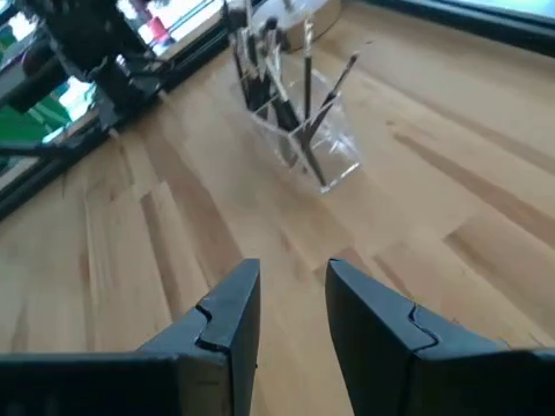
Figure out whether the point at x=105, y=187 or the point at x=479, y=301 is nearer the camera. Answer: the point at x=479, y=301
Figure out whether the point at x=84, y=161 or the point at x=393, y=366 is nearer the camera. Answer: the point at x=393, y=366
Figure out whether the point at x=124, y=177 or the point at x=106, y=343 is nearer the camera. Answer: the point at x=106, y=343
So how far away from us is the point at x=343, y=334 in this picture? Use centimetres. Answer: 8.9 cm
Distance from the point at x=479, y=301 to the point at x=393, y=366? Use centimetres. Answer: 20.9 cm
